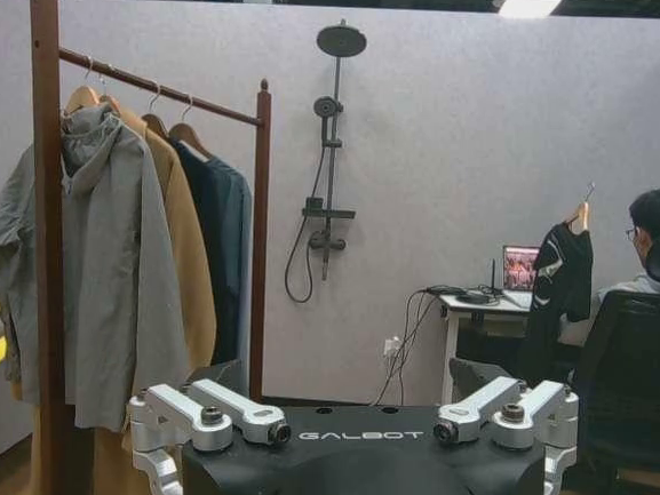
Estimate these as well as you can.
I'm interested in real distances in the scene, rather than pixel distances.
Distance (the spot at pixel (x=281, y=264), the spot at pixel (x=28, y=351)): 5 feet
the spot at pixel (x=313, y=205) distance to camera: 7 feet
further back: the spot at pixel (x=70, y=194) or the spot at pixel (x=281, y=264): the spot at pixel (x=281, y=264)
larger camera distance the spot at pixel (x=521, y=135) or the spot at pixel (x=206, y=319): the spot at pixel (x=521, y=135)
